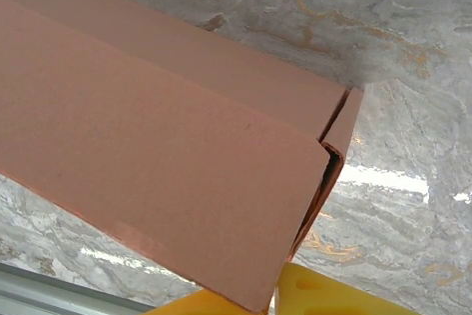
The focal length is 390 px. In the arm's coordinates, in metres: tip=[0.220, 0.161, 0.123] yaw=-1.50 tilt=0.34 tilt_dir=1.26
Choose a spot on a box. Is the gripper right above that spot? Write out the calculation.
Box: pixel (196, 147)
Where the gripper would land: (339, 141)
Error right in the image ≈ -0.019 m
Error up in the image ≈ 0.032 m
Image right, in the arm's axes = (cos(yaw), sin(yaw)) = (cos(-1.50), sin(-1.50)) = (0.071, -0.997)
Image up, in the arm's axes = (-sin(yaw), cos(yaw)) = (0.997, 0.071)
Move = error right × image right + error up × image up = -0.019 × (0.071, -0.997) + 0.032 × (0.997, 0.071) = (0.031, 0.021) m
New position = tip + move = (0.220, 0.161) + (0.031, 0.021) = (0.251, 0.182) m
Length of the move = √(0.031² + 0.021²) = 0.037 m
Lined up (within 0.02 m)? 0.037 ≥ 0.02, so no
